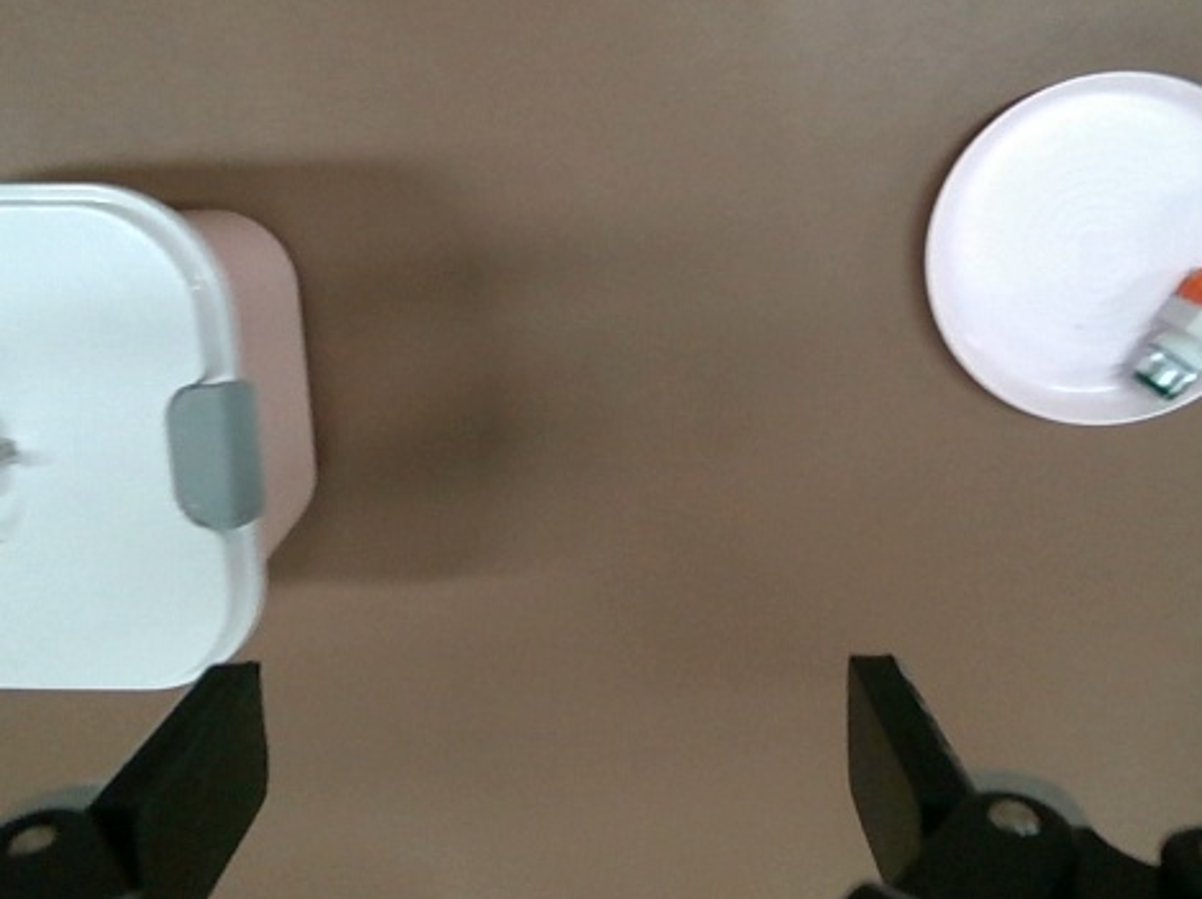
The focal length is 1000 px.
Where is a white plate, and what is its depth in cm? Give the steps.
Pixel: (1113, 183)
Edges: (1030, 410), (1194, 82)
Apparent size = √((1194 − 1030)² + (410 − 82)²) = 367 px
Real size ≈ 18.6 cm
Depth = focal length × real size / apparent size = 1000 × 18.6 / 367 = 50.7 cm
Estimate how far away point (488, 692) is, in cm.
61.6
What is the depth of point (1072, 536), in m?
0.56
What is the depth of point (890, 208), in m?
0.54
